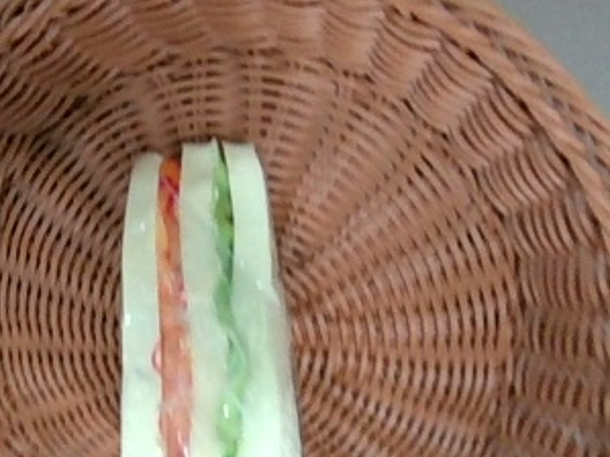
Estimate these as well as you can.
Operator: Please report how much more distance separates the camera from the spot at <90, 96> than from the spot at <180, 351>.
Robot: 62 mm
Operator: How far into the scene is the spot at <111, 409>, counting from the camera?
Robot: 324 mm
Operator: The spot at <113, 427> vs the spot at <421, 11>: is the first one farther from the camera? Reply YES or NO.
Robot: YES
